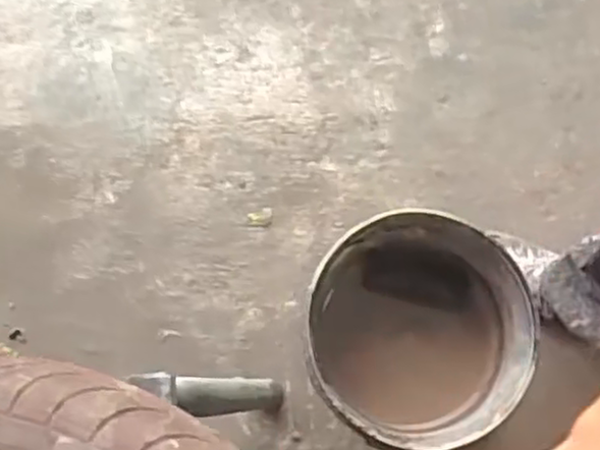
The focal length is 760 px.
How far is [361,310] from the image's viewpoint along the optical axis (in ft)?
4.096

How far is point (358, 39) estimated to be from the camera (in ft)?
4.716

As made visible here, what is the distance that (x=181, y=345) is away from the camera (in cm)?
132.1

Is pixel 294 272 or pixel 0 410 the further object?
pixel 294 272

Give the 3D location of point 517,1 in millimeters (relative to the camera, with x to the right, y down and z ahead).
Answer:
(405, -415, 1423)

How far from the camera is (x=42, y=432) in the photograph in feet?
1.402

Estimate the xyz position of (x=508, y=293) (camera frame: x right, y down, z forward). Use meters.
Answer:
(0.291, 0.096, 1.059)

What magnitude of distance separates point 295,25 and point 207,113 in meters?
0.239

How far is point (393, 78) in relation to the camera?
4.663 ft

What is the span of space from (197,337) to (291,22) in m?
0.608

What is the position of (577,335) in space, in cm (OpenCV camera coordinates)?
(43.1, 17.2, 117.8)

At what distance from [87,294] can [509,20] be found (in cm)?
91.7

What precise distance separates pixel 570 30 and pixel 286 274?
0.697 metres

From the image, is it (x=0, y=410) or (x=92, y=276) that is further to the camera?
(x=92, y=276)

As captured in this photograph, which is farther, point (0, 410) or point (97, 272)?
point (97, 272)

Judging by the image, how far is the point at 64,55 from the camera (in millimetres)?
1369

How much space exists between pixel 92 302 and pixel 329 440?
1.560 ft

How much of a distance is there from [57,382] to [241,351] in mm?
885

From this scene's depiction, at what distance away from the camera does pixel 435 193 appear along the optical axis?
4.511 ft

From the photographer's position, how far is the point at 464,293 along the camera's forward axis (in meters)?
1.274

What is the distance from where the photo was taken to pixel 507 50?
141.9 cm
